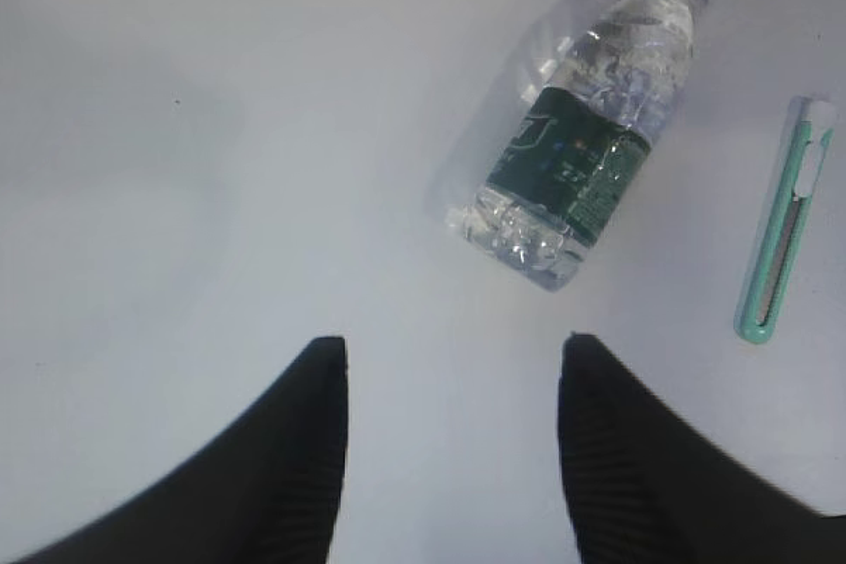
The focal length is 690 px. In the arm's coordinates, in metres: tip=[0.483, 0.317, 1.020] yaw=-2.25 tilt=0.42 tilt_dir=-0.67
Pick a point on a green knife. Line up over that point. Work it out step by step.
Green knife: at (781, 227)
Going straight down, the gripper lands at: (448, 288)
Error right in the picture ≈ 0.170 m
Error up in the picture ≈ 0.034 m
Picture right, in the arm's axes = (cos(yaw), sin(yaw)) = (cos(-2.25), sin(-2.25)) = (-0.628, -0.778)
Picture up, in the arm's axes = (-sin(yaw), cos(yaw)) = (0.778, -0.628)
Move = error right · picture right + error up · picture up = 0.170 · (-0.628, -0.778) + 0.034 · (0.778, -0.628) = (-0.080, -0.154) m
Target = tip + move = (0.483, 0.317) + (-0.080, -0.154) = (0.403, 0.163) m
Length of the move = √((-0.080)² + (-0.154)²) = 0.174 m
Lined up to begin with (within 0.02 m)? 0.174 ≥ 0.02, so no
